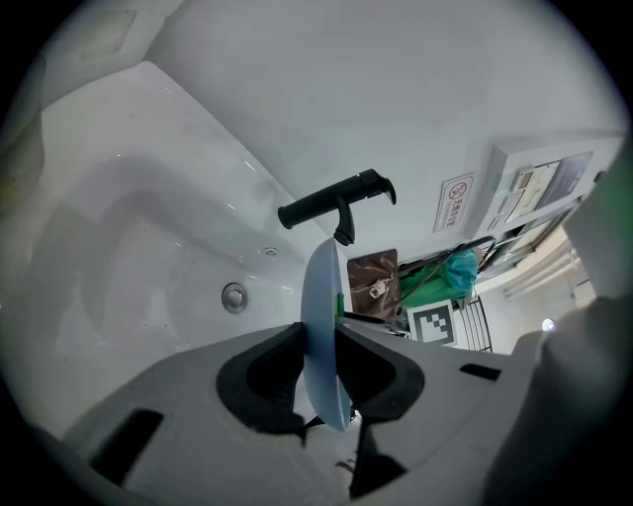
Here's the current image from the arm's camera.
Could you estimate how far the drain at (234, 295) is from the camera (m)?
0.270 m.

Does the point at (217, 217) appear closer to the camera than the point at (281, 282) in this picture?
Yes.

how far apart the drain at (234, 295) and the point at (281, 282)
Report lengths in m.
My estimate is 0.123 m.

what is distance between the point at (227, 296) and the point at (428, 262)
Report lengths in m.
The distance is about 0.766 m.

The point at (227, 296) closer than 0.1 m to the lens?
No.

How far do you reckon the point at (202, 170) is from the point at (257, 341) (m)?
I get 0.202 m.

For this image, determine the depth of the point at (202, 170). Report lengths in m.
The depth is 0.146 m.

I'm checking: the point at (361, 283) further than 1 m from the camera?
No.

